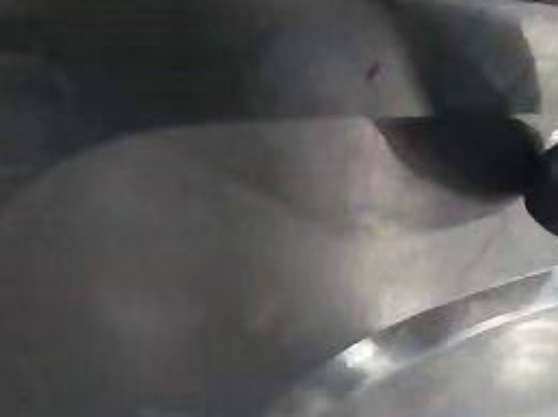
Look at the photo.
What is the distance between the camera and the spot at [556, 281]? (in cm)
10.2 cm.
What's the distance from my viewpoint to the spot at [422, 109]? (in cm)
8.3 cm.
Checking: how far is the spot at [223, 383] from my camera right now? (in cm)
8.0 cm.
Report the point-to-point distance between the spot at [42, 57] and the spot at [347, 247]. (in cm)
4.2 cm.
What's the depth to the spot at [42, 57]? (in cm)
6.4 cm.
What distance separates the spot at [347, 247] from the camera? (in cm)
8.5 cm.
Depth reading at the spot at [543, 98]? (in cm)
8.8 cm.
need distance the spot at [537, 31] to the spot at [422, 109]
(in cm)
1.8 cm.
